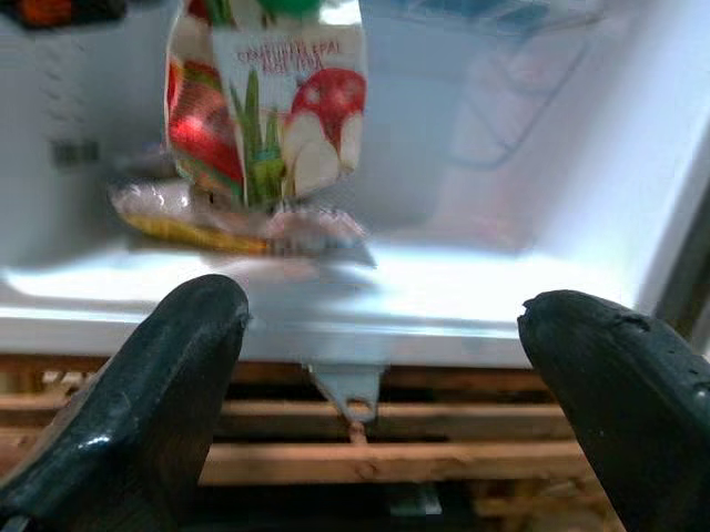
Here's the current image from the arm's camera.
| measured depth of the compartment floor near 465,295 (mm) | 297 |
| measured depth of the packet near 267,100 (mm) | 232 |
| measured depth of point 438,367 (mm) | 280 |
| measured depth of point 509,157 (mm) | 435 |
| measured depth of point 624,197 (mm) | 301 |
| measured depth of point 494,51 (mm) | 414 |
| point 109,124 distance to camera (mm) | 307 |
